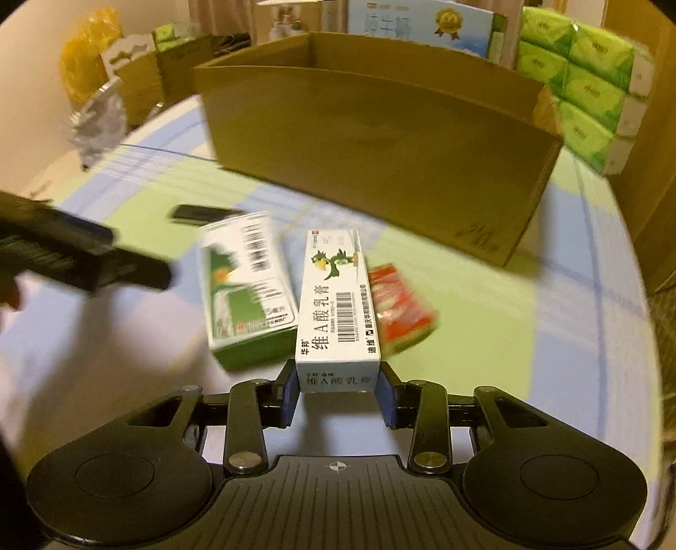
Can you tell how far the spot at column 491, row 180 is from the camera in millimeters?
189 millimeters.
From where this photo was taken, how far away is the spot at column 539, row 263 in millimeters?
247 millimeters.
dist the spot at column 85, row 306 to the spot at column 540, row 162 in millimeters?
368 millimeters.
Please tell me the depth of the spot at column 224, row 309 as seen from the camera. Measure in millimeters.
178 millimeters.
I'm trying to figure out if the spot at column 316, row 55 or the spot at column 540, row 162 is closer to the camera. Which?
The spot at column 540, row 162.
